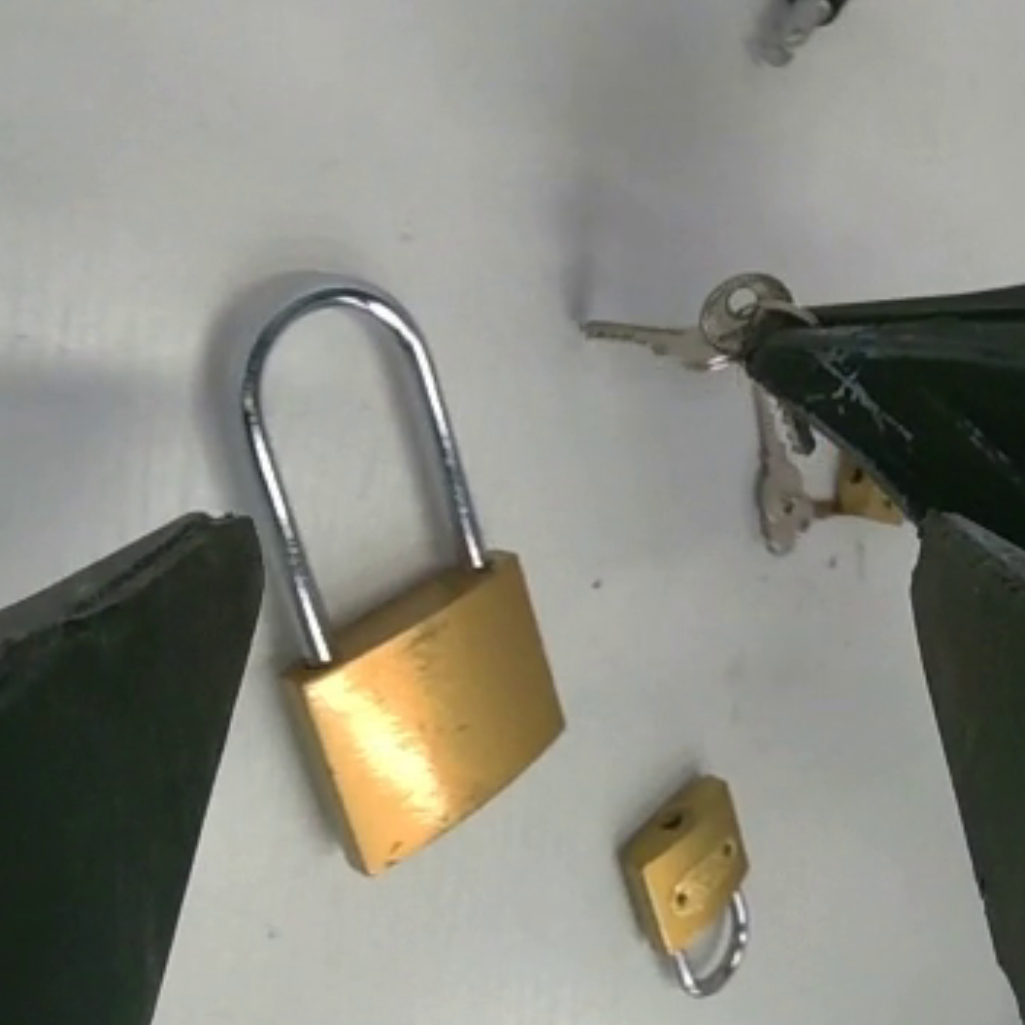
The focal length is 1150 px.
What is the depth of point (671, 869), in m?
0.29
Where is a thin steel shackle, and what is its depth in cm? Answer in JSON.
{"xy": [327, 289], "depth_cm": 21.9}
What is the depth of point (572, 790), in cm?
28.1
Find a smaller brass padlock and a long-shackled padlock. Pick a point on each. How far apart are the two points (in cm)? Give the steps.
Smaller brass padlock: pixel (682, 863), depth ≈ 29.6 cm
Long-shackled padlock: pixel (423, 709), depth ≈ 22.8 cm
Offset in the image plane ≈ 8.2 cm
Depth offset = 29.6 − 22.8 = 6.8 cm
Total distance = √(offset in the image plane² + depth offset²) = √(8.2² + 6.8²) = 10.7 cm
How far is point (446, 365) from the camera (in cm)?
24.7
